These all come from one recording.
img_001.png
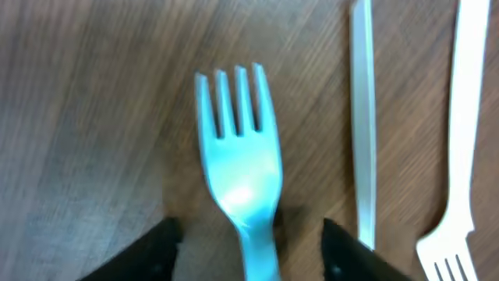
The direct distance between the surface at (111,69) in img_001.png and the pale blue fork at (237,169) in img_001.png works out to 1.9in.
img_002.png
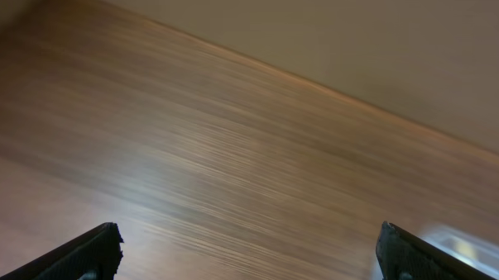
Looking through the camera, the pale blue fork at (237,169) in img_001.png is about 3.3in away.
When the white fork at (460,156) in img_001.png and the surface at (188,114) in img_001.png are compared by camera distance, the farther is the white fork at (460,156) in img_001.png.
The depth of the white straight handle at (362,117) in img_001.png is 3.7in.
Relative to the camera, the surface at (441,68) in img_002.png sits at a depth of 11.9in.
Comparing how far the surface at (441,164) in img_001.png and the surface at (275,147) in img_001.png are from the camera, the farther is the surface at (441,164) in img_001.png.
